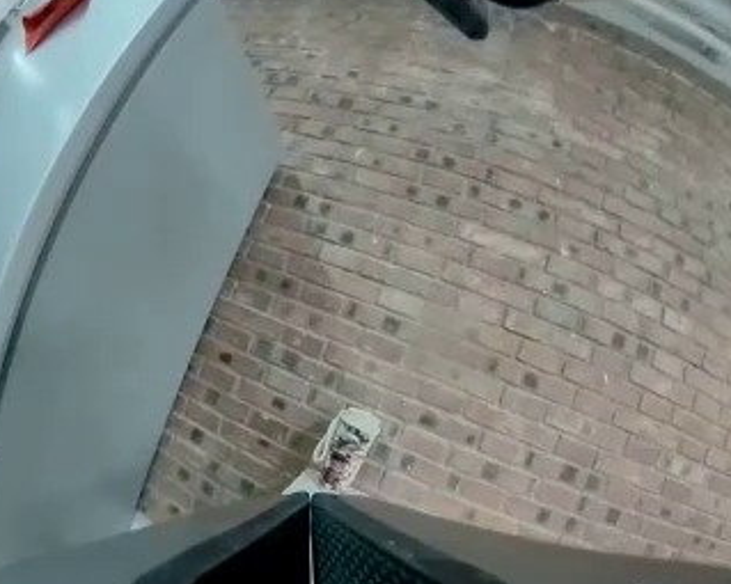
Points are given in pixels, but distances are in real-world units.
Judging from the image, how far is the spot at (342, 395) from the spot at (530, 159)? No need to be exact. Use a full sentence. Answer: Between the spot at (342, 395) and the spot at (530, 159), the distance is 31 inches.
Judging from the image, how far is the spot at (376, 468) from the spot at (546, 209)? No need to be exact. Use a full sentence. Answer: Between the spot at (376, 468) and the spot at (546, 209), the distance is 30 inches.
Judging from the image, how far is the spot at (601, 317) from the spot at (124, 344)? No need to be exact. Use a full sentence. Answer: Between the spot at (601, 317) and the spot at (124, 344), the distance is 42 inches.
